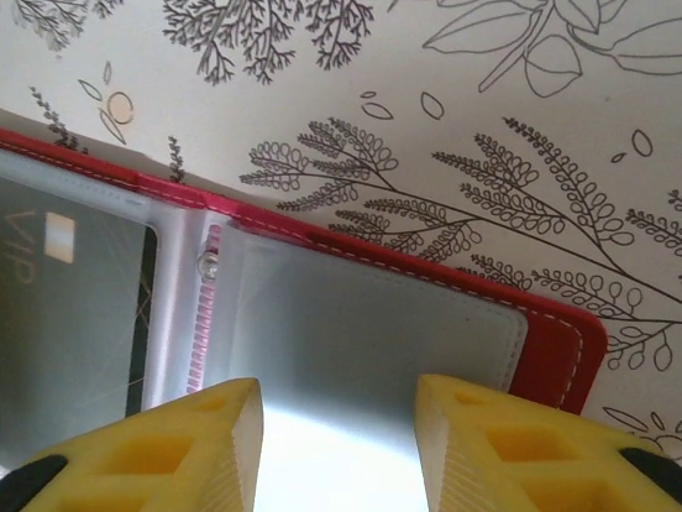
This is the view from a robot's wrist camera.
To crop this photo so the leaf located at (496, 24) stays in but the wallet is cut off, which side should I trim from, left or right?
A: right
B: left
B

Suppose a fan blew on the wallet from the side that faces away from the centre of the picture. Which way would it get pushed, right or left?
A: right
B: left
A

